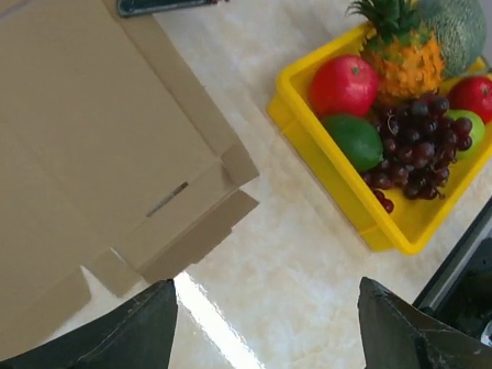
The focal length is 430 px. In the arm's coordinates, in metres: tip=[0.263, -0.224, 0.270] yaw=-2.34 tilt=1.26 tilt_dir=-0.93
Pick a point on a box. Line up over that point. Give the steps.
Box: pixel (70, 147)
Spot straight below the gripper: (131, 350)
Offset right in the image ≈ -0.073 m
Offset up in the image ≈ 0.160 m
Image right, in the arm's axes = (cos(yaw), sin(yaw)) = (cos(-2.34), sin(-2.34)) = (-0.696, -0.718)
Image up, in the arm's axes = (-sin(yaw), cos(yaw)) = (0.718, -0.696)
Move = offset right × image right + offset up × image up = -0.073 × (-0.696, -0.718) + 0.160 × (0.718, -0.696) = (0.166, -0.059) m
Target = tip + move = (0.263, -0.224) + (0.166, -0.059) = (0.429, -0.283) m
Distance to move = √(0.166² + (-0.059)²) = 0.176 m
Already lined up (within 0.02 m)? 0.176 ≥ 0.02, so no
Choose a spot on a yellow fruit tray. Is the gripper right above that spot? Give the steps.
Yellow fruit tray: pixel (294, 122)
Spot straight below the gripper: (131, 350)
Offset right in the image ≈ 0.143 m
Offset up in the image ≈ 0.247 m
Image right, in the arm's axes = (cos(yaw), sin(yaw)) = (cos(-2.34), sin(-2.34)) = (-0.696, -0.718)
Image up, in the arm's axes = (-sin(yaw), cos(yaw)) = (0.718, -0.696)
Move = offset right × image right + offset up × image up = 0.143 × (-0.696, -0.718) + 0.247 × (0.718, -0.696) = (0.078, -0.275) m
Target = tip + move = (0.263, -0.224) + (0.078, -0.275) = (0.341, -0.499) m
Distance to move = √(0.078² + (-0.275)²) = 0.286 m
Lined up (within 0.02 m)? 0.286 ≥ 0.02, so no
